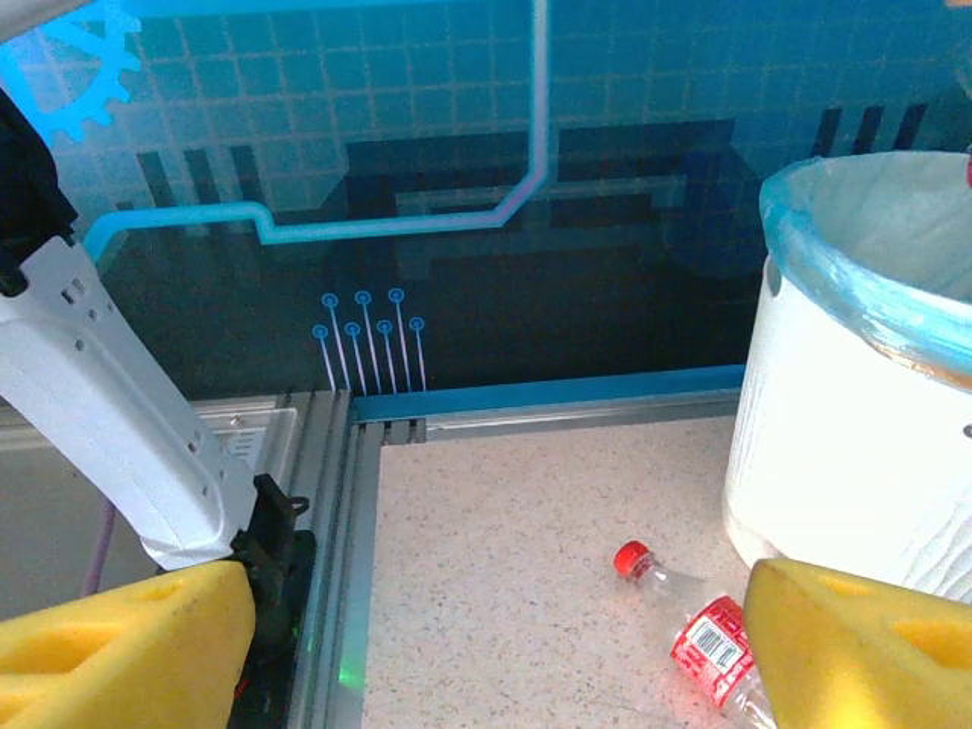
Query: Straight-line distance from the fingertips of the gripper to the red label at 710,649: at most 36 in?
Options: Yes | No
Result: Yes
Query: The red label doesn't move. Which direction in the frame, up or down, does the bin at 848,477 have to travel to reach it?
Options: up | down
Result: down
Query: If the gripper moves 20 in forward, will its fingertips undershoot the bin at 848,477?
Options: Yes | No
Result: No
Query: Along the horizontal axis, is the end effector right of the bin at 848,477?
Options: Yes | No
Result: No
